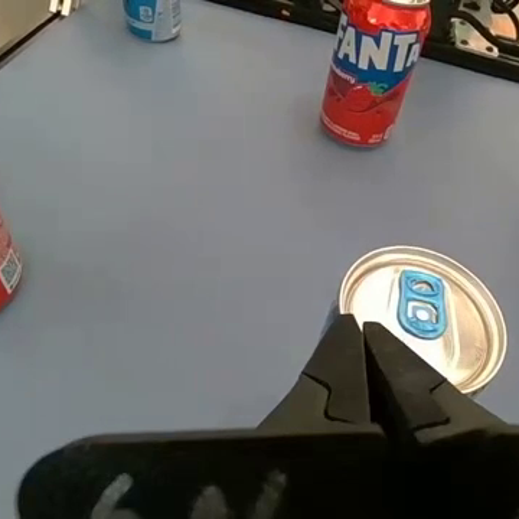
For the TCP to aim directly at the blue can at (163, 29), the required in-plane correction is 6.4 in to the left and 4.2 in up.
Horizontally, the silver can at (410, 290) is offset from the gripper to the right.
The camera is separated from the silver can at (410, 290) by 5.9 in.
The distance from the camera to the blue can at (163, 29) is 17.7 in.
